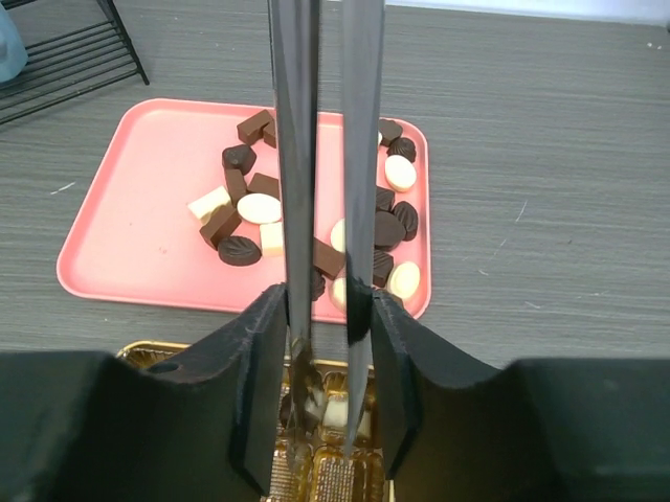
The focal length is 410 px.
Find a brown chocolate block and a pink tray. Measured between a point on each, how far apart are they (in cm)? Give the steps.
Brown chocolate block: pixel (224, 220), depth ≈ 34.5 cm
Pink tray: pixel (133, 248), depth ≈ 35.0 cm
Gap in the image plane ≈ 8.3 cm
Depth gap = 35.0 - 34.5 = 0.5 cm
Total distance = √(gap in the image plane² + depth gap²) = √(8.3² + 0.5²) = 8.3 cm
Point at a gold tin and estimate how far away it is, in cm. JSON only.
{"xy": [327, 476], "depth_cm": 25.6}
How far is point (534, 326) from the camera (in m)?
0.33
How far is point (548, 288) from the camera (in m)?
0.35
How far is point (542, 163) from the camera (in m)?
0.41
